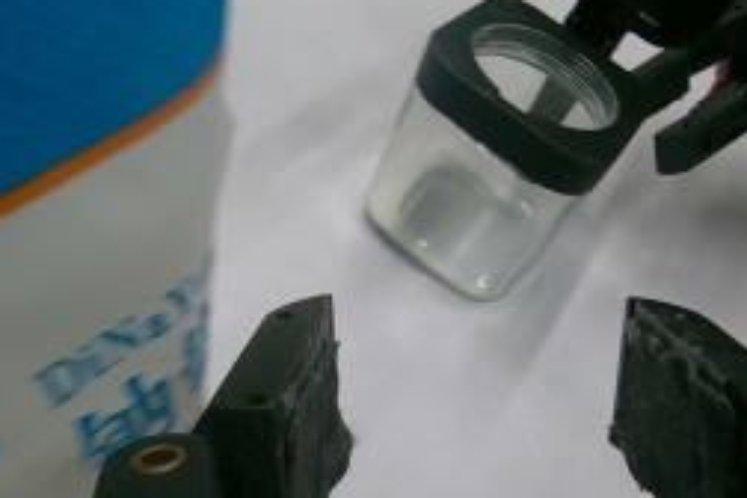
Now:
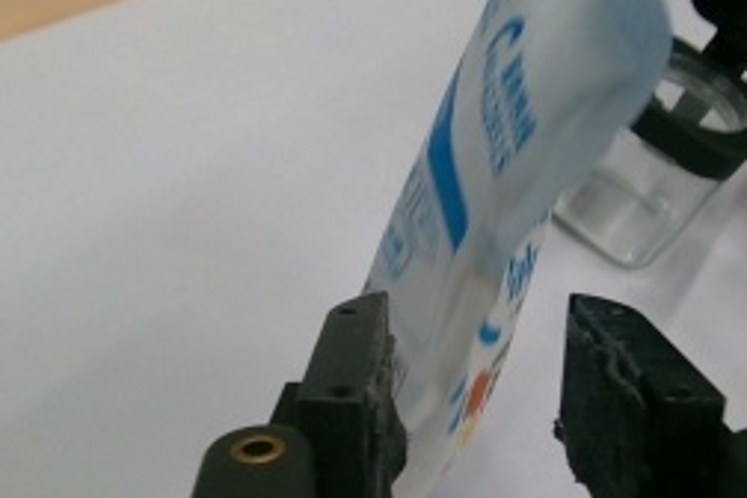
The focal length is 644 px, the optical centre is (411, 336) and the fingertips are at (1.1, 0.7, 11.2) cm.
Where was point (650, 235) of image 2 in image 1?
[509, 255]
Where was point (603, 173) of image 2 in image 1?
[458, 173]
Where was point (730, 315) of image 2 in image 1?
[604, 348]
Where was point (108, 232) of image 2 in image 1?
out of view
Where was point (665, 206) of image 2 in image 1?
[529, 212]
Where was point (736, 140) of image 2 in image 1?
[604, 140]
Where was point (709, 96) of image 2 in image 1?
[571, 82]
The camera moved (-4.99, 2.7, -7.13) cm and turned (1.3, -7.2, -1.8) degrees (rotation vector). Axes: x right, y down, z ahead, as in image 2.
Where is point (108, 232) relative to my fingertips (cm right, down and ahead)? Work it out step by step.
Same point in image 1: out of view, so can't triangulate
Estimated depth ≈ 25.6 cm
Right of the camera ≈ -12.2 cm
Down from the camera ≈ -4.2 cm
From the fingertips = (right, down, depth) - fingertips = (-12.2, -4.2, 25.6) - (1.1, 0.7, 11.2) = (-13.3, -4.9, 14.4) cm
Between the fingers? no
